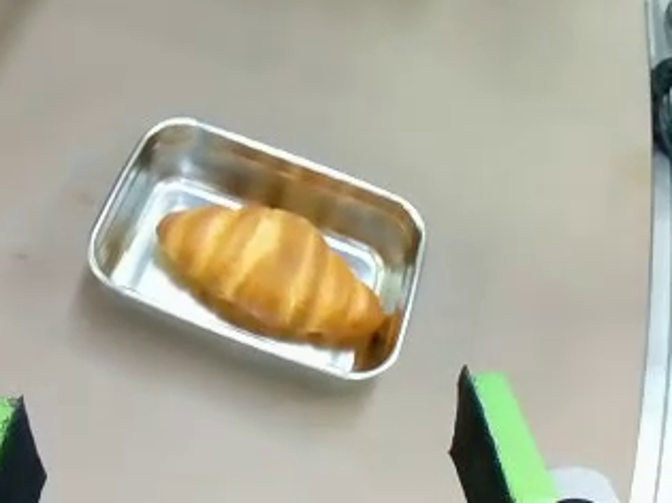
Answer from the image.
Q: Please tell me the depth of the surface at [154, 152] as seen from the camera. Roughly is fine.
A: 0.48 meters.
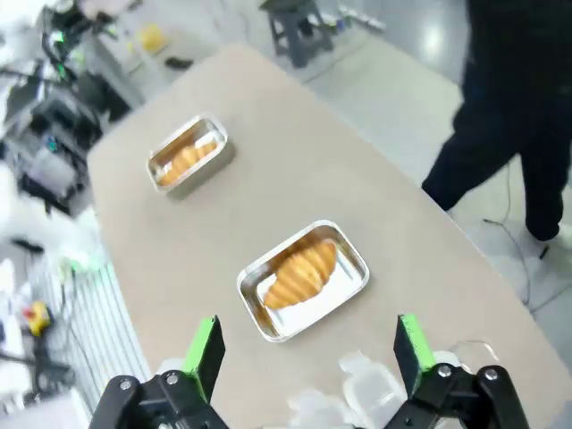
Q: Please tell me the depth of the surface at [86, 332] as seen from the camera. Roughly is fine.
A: 0.77 meters.
